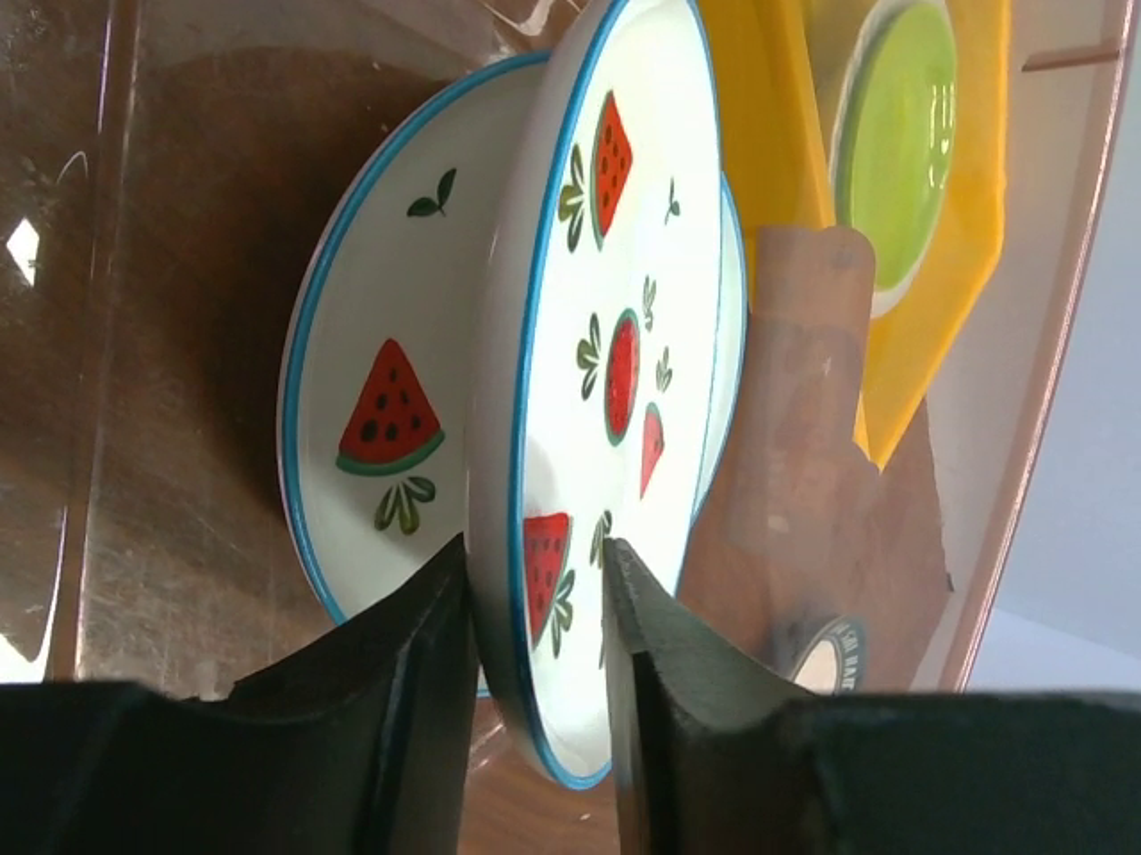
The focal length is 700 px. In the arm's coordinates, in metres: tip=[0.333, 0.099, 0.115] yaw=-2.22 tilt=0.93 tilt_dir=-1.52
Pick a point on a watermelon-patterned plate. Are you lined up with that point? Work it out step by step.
Watermelon-patterned plate: at (596, 342)
Going straight down, the gripper lands at: (543, 547)
Gap right in the picture ≈ 0.023 m
Gap up in the picture ≈ 0.040 m
Picture right, in the arm's axes = (cos(yaw), sin(yaw)) = (cos(-2.22), sin(-2.22)) = (-0.605, -0.797)
Picture up, in the arm's axes = (-sin(yaw), cos(yaw)) = (0.797, -0.605)
Move = gap right × picture right + gap up × picture up = 0.023 × (-0.605, -0.797) + 0.040 × (0.797, -0.605) = (0.018, -0.043) m
Goal = tip + move = (0.333, 0.099) + (0.018, -0.043) = (0.351, 0.056) m
Distance to move = √(0.018² + (-0.043)²) = 0.047 m
Lined up (within 0.02 m)? 0.047 ≥ 0.02, so no
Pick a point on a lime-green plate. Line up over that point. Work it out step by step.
Lime-green plate: at (897, 141)
Going straight down, the gripper lands at: (543, 547)
Gap right in the picture ≈ 0.334 m
Gap up in the picture ≈ 0.113 m
Picture right, in the arm's axes = (cos(yaw), sin(yaw)) = (cos(-2.22), sin(-2.22)) = (-0.605, -0.797)
Picture up, in the arm's axes = (-sin(yaw), cos(yaw)) = (0.797, -0.605)
Move = gap right × picture right + gap up × picture up = 0.334 × (-0.605, -0.797) + 0.113 × (0.797, -0.605) = (-0.112, -0.335) m
Goal = tip + move = (0.333, 0.099) + (-0.112, -0.335) = (0.221, -0.236) m
Distance to move = √((-0.112)² + (-0.335)²) = 0.353 m
Lined up before the move (within 0.02 m)? 0.353 ≥ 0.02, so no
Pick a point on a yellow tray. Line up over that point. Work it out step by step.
Yellow tray: at (758, 43)
Going straight down, the gripper lands at: (543, 547)
Gap right in the picture ≈ 0.161 m
Gap up in the picture ≈ 0.131 m
Picture right, in the arm's axes = (cos(yaw), sin(yaw)) = (cos(-2.22), sin(-2.22)) = (-0.605, -0.797)
Picture up, in the arm's axes = (-sin(yaw), cos(yaw)) = (0.797, -0.605)
Move = gap right × picture right + gap up × picture up = 0.161 × (-0.605, -0.797) + 0.131 × (0.797, -0.605) = (0.007, -0.208) m
Goal = tip + move = (0.333, 0.099) + (0.007, -0.208) = (0.340, -0.109) m
Distance to move = √(0.007² + (-0.208)²) = 0.208 m
Lined up before the move (within 0.02 m)? 0.208 ≥ 0.02, so no
